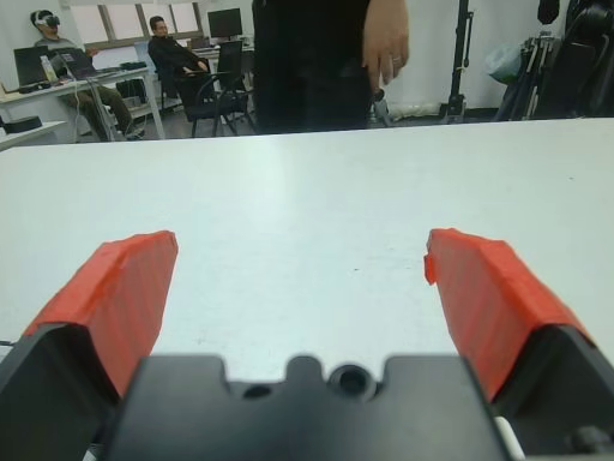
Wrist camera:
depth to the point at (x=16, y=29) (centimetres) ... 298.2
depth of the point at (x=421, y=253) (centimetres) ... 28.5
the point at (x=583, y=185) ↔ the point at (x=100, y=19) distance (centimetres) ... 454.3
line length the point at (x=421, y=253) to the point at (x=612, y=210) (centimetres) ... 18.2
